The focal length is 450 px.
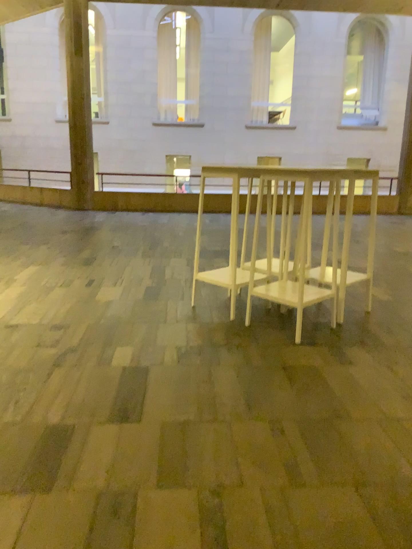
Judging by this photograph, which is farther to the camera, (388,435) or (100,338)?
(100,338)

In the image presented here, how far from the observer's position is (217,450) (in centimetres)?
190

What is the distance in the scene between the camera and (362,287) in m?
4.30

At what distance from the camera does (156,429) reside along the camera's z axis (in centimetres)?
205

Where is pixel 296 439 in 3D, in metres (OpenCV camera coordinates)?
(0.40, 0.75, 1.98)

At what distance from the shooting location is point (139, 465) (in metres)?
1.80

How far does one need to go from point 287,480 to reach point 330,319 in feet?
6.20

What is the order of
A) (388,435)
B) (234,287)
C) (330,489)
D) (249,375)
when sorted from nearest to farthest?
(330,489) < (388,435) < (249,375) < (234,287)

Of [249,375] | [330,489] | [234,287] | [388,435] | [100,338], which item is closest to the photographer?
[330,489]

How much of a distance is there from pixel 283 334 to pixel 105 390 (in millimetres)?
1381

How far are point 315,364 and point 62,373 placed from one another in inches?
58.2

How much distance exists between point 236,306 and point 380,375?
56.9 inches

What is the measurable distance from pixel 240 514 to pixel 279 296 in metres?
2.09

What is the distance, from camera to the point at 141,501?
63.5 inches

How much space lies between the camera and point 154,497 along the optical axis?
1.63 metres

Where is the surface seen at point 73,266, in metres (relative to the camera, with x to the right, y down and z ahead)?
(-1.44, -0.03, 4.95)

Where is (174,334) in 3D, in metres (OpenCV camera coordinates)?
(-0.22, 0.46, 3.15)

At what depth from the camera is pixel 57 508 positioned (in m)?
1.58

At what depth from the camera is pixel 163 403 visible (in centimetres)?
226

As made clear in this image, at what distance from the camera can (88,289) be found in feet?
13.5

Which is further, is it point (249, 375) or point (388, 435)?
point (249, 375)

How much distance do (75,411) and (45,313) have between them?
1.52 meters

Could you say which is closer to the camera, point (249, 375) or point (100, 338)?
point (249, 375)
